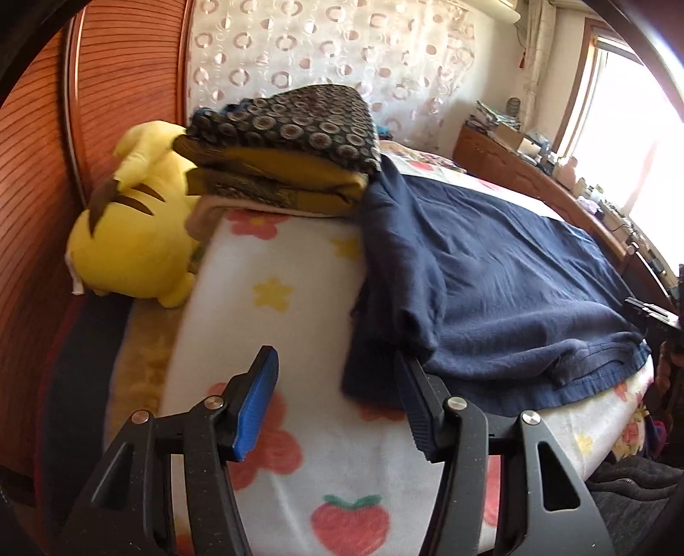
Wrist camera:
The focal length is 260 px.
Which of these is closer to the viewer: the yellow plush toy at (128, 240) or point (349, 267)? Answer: point (349, 267)
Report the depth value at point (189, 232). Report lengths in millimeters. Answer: 246 mm
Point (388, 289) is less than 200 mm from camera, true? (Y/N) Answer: Y
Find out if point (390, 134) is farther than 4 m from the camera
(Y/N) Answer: N
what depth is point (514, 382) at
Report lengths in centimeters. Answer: 13.4 cm
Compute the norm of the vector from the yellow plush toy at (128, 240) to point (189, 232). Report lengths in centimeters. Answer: 14.4 cm
